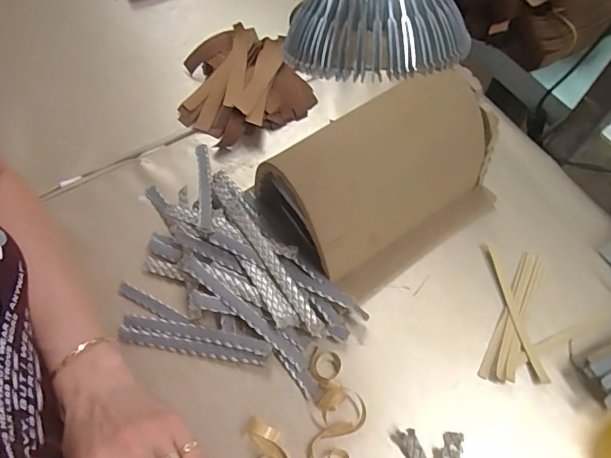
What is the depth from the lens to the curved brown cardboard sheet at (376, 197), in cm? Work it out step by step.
Edges: (279, 238), (493, 109)
Real size across the line of sight ≈ 23.0 cm
Size in the image = √((493 − 279)² + (238 − 109)²) = 250 px
Focal length ≈ 450 px
Distance = focal length × real size ÷ size in the image = 450 × 23.0 ÷ 250 = 41.4 cm
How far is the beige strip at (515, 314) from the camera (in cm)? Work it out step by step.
Edges: (484, 245), (544, 384)
Real size across the line of sight ≈ 13.9 cm
Size in the image = √((544 − 484)² + (384 − 245)²) = 151 px
Distance = focal length × real size ÷ size in the image = 450 × 13.9 ÷ 151 = 41.4 cm
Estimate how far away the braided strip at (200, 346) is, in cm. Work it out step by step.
Edges: (118, 333), (263, 362)
Real size across the line of sight ≈ 13.0 cm
Size in the image = √((263 − 118)² + (362 − 333)²) = 148 px
Distance = focal length × real size ÷ size in the image = 450 × 13.0 ÷ 148 = 39.5 cm
